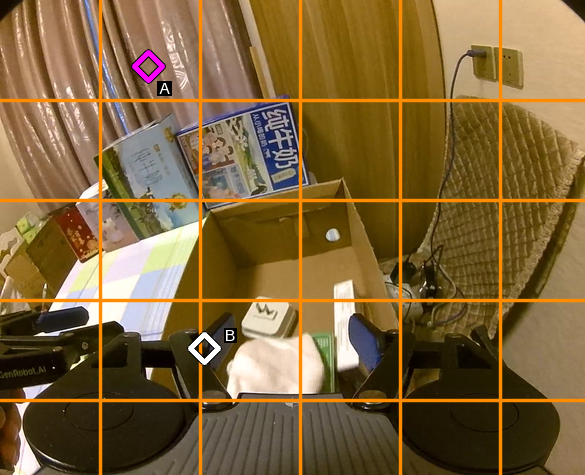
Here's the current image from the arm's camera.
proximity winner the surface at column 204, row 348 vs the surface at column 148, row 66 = surface at column 204, row 348
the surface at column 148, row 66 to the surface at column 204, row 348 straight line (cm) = 160.5
